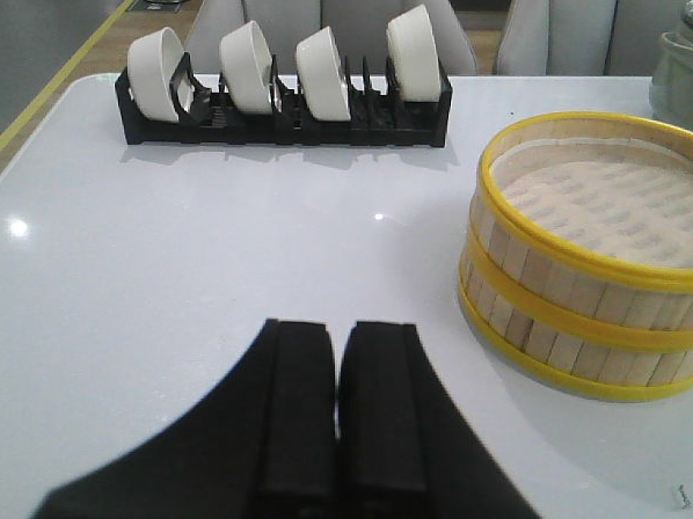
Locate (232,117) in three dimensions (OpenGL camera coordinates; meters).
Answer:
(-0.146, 0.181, -0.716)

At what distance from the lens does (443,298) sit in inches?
20.39

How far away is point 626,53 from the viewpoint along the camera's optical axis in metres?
1.04

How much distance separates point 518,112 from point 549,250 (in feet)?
1.60

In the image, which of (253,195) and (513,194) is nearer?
(513,194)

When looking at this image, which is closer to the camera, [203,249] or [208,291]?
[208,291]

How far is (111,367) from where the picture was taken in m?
0.45

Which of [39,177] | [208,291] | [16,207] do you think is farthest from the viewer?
[39,177]

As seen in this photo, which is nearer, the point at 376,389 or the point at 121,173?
the point at 376,389

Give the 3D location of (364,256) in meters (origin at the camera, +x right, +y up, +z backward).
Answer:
(0.018, 0.003, -0.559)

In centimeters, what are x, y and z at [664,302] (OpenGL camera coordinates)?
(20.2, -2.7, -36.8)

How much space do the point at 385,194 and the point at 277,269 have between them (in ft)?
0.57

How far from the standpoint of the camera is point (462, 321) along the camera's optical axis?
0.50 m

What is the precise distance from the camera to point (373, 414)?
0.286 ft

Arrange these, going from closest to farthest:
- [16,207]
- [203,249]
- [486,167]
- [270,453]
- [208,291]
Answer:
1. [270,453]
2. [486,167]
3. [208,291]
4. [203,249]
5. [16,207]

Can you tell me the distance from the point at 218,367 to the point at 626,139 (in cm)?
41.0

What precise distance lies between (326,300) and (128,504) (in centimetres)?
44.7

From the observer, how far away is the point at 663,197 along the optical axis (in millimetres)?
481

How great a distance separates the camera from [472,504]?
7.1 centimetres

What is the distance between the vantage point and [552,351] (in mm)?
430

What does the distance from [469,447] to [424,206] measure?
1.831 feet

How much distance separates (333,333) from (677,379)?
26.1 cm

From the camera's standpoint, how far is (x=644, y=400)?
17.29 inches
